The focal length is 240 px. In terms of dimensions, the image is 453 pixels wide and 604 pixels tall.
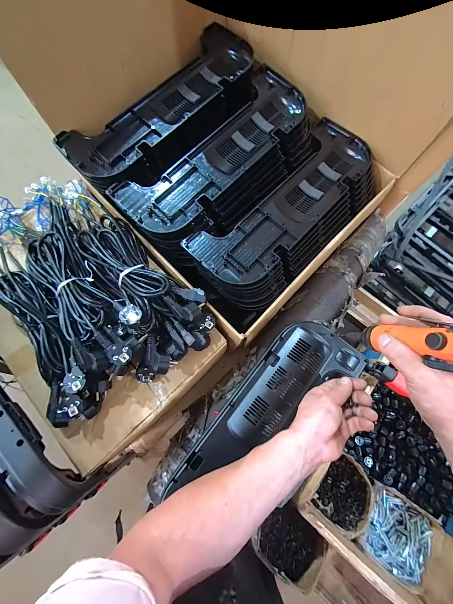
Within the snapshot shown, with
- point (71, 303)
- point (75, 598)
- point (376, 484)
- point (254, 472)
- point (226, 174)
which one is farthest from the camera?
point (376, 484)

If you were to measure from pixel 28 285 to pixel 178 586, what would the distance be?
0.54 m

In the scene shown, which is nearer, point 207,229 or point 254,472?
point 254,472

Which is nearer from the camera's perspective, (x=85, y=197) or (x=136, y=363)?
(x=136, y=363)

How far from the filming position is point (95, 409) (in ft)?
1.39

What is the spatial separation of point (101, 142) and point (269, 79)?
1.361 ft

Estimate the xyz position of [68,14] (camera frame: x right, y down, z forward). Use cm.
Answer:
(-28.0, -50.9, 42.1)

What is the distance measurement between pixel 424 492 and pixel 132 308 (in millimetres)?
780

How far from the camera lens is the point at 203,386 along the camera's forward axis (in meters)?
0.69

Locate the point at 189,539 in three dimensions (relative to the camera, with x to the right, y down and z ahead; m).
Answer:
(-0.046, 0.292, 0.293)

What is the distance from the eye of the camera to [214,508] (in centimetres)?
31.1

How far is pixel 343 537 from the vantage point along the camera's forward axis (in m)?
0.50

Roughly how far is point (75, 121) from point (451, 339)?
0.76 m

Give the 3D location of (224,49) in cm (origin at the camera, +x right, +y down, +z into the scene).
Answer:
(-0.4, -58.3, 54.9)

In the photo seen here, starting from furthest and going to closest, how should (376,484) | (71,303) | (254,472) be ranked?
(376,484) → (71,303) → (254,472)

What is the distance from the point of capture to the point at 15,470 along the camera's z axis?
309 millimetres

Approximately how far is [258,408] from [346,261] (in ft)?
1.35

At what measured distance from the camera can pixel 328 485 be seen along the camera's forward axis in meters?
0.57

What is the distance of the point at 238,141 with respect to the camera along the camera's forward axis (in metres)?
0.53

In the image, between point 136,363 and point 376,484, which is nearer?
point 136,363

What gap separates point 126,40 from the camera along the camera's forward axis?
504mm

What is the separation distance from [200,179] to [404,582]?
37.33 inches

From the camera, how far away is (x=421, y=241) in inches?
43.23
